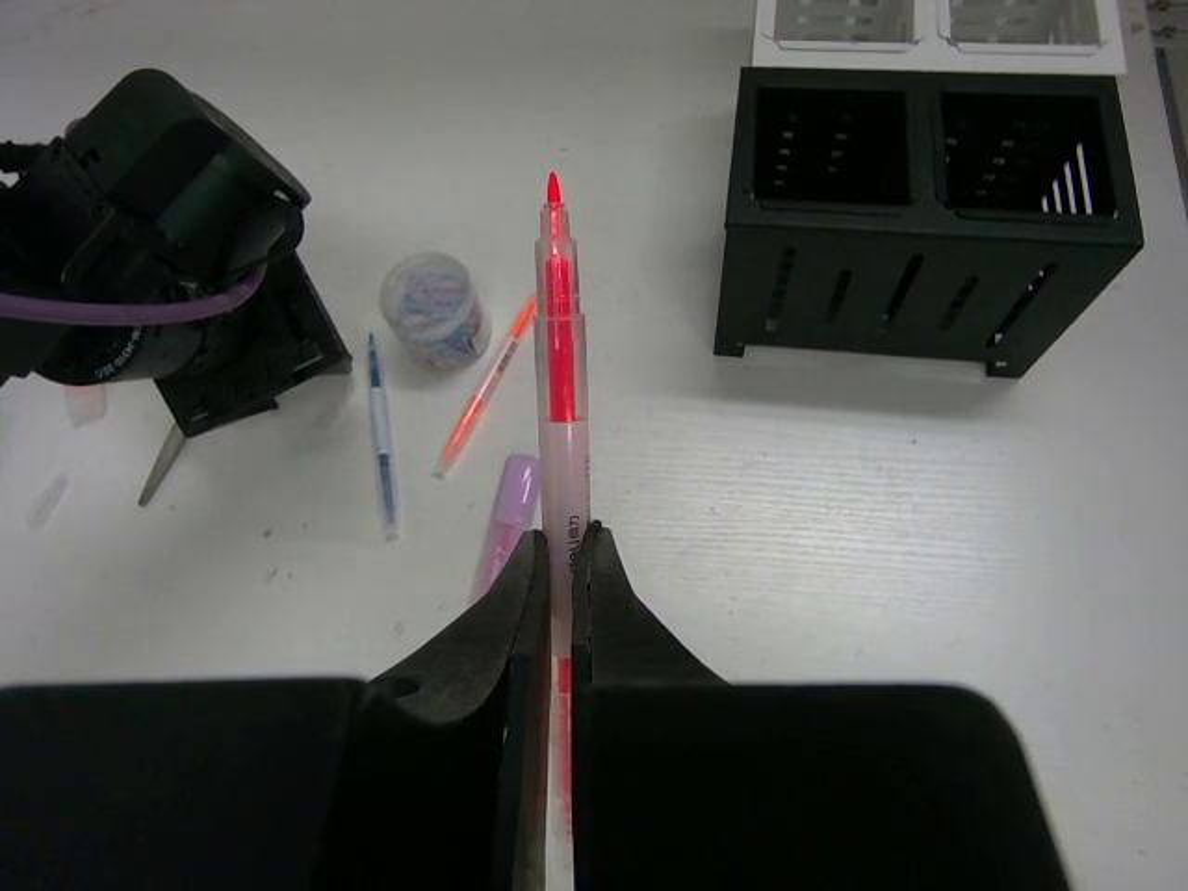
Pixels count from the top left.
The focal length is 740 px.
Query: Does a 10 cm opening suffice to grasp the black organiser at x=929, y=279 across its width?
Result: Nope
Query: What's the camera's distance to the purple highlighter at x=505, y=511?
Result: 43.5 cm
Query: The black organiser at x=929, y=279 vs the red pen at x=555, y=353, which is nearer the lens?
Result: The red pen
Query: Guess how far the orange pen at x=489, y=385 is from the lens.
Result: 47.4 cm
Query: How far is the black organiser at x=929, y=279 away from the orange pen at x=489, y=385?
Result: 26.4 cm
